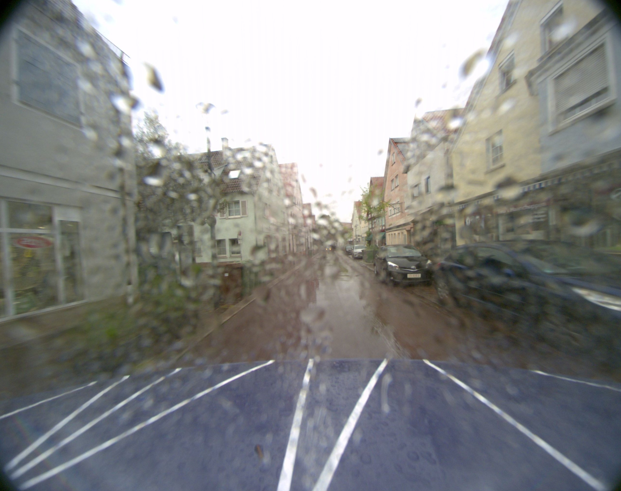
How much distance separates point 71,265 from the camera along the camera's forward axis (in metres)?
5.77

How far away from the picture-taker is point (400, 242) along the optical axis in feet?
81.7

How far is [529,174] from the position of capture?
802 centimetres

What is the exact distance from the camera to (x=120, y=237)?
5.72 meters

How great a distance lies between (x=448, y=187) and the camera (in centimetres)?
1348

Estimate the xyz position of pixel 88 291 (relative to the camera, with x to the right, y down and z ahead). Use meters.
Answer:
(-5.05, 1.04, 5.08)

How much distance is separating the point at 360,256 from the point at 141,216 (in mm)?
19433

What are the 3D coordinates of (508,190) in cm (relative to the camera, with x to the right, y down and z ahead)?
(808, -225, 902)

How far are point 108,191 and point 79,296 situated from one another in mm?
2551

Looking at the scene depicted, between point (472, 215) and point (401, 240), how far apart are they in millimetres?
13437

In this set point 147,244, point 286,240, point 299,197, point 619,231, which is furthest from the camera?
point 299,197

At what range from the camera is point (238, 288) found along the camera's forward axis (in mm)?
6664

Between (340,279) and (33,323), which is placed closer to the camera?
(33,323)

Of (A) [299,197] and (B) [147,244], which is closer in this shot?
(B) [147,244]

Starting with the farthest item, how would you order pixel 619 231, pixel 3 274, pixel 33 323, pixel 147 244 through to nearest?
pixel 147 244, pixel 619 231, pixel 33 323, pixel 3 274

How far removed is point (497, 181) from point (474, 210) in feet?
6.60

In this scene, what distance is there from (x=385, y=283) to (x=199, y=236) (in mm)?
15700

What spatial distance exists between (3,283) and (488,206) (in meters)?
15.3

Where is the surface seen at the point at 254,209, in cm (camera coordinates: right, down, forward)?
(-439, -280, 1766)

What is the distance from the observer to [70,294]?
16.9 ft

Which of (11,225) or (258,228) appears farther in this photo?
(258,228)

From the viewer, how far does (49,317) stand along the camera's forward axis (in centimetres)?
446

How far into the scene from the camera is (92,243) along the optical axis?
5235 mm
